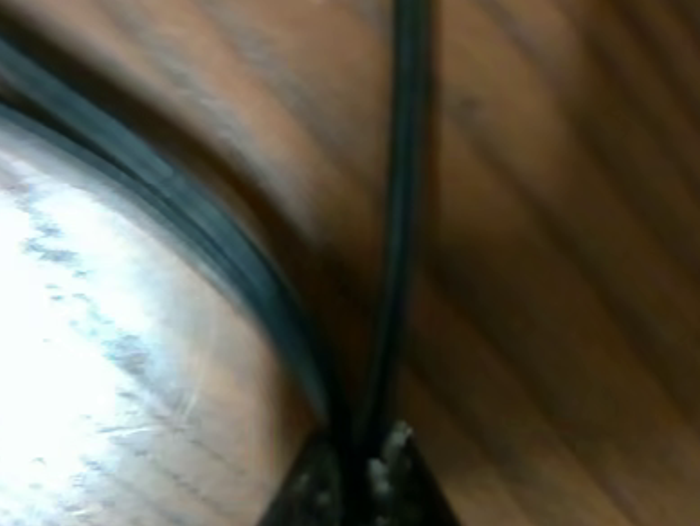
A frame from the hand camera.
Q: How far away does the spot at pixel 461,139 sit from the point where this was shot? A rough figure will do. Write numbers in words.
A: three inches
Q: Report the point-to-point distance between the spot at pixel 565,45 and the spot at pixel 202,453. A rough figure will do. Write numbers in words.
A: three inches
Q: Does the spot at pixel 202,453 lie beyond 2 inches of the camera? Reply YES or NO.
A: YES
Q: Please give distance of the spot at pixel 461,139 from the spot at pixel 134,191. A rough figure will do. Write numbers in words.
A: two inches
Q: What's the camera depth reading for the spot at pixel 650,323? A rough figure will do. Write numbers in words.
A: four inches
Q: From the camera, how far is the spot at pixel 690,24? A rough figure will do. Write numbers in words.
A: three inches
Q: For this image, determine the depth of the spot at pixel 134,191. A rough figure will do. Write numbers in words.
A: three inches
Q: How far off is the spot at pixel 565,45 from whoever took this picture? A rough figure will do. Write numbers in words.
A: three inches
